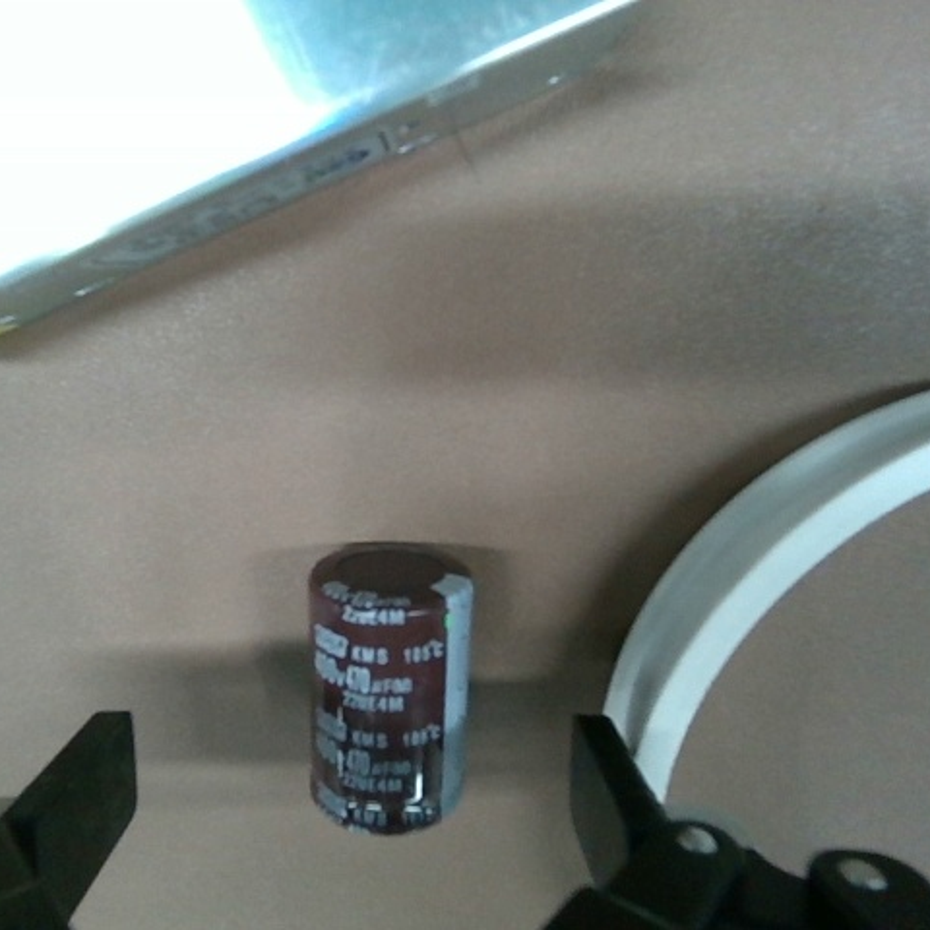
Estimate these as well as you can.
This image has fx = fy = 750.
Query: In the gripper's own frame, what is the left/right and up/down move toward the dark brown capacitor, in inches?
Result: 0.3in to the right, 1.1in up.
